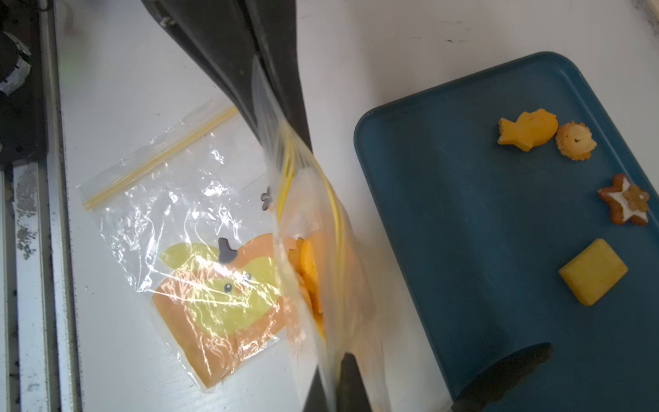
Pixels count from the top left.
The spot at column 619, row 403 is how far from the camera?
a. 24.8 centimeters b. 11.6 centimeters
a
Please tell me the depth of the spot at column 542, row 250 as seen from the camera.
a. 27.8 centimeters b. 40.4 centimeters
a
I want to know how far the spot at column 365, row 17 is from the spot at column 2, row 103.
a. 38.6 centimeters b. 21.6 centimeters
a
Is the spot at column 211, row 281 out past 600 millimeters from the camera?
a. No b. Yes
a
